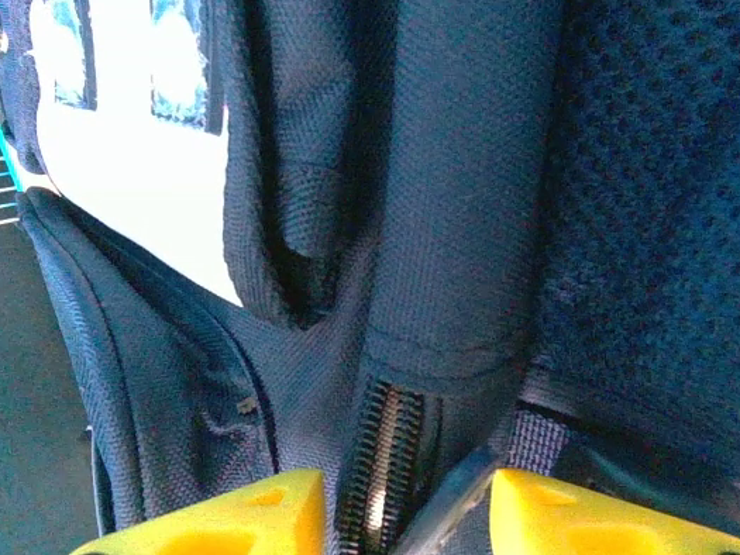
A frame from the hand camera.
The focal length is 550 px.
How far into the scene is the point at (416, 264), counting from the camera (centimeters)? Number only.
9
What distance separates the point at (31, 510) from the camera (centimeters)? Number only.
67
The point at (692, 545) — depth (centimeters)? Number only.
6
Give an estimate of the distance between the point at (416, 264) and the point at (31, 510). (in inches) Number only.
30
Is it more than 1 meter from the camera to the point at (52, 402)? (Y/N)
N.
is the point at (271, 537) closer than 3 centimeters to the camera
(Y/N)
N.
